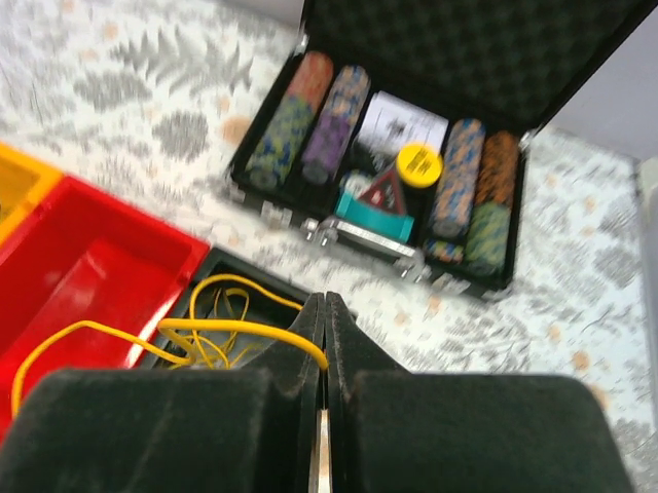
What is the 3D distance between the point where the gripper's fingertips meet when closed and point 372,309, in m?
0.246

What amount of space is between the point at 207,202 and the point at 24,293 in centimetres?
16.5

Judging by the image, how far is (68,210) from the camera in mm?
298

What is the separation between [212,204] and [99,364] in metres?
0.170

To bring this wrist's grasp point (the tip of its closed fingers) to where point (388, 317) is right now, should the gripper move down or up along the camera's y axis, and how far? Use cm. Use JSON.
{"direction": "down", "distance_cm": 4.5}

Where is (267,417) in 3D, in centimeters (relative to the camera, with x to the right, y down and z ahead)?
(-0.6, 1.6, 3.8)

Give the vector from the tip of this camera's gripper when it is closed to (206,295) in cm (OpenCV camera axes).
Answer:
(-9.3, 1.5, 16.1)

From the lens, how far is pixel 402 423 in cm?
3.2

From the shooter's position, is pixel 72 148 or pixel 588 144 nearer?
pixel 72 148

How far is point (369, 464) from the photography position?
3.1 cm

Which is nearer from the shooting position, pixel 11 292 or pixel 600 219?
pixel 11 292

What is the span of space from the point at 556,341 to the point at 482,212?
0.517 feet

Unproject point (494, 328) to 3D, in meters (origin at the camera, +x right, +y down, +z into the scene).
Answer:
(0.168, 0.079, 0.410)

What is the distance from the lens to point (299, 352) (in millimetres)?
90

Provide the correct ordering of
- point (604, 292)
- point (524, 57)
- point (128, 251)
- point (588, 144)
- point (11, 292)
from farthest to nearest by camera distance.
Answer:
point (588, 144)
point (604, 292)
point (524, 57)
point (128, 251)
point (11, 292)

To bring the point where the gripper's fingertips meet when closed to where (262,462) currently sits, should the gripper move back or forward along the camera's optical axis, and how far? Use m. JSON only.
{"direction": "back", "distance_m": 0.112}

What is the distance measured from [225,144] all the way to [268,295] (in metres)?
0.198

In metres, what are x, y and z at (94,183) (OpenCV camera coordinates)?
(-0.221, -0.064, 0.377)

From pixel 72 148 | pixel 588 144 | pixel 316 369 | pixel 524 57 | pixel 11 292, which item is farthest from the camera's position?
pixel 588 144

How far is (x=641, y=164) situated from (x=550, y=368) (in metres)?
0.371

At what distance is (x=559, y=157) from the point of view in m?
0.530

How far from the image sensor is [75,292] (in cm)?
33.5

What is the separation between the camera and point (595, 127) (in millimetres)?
545

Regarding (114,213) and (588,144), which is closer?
(114,213)

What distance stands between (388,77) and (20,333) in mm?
432

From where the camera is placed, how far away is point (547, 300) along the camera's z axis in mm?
438

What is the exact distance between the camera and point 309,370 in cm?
7.9
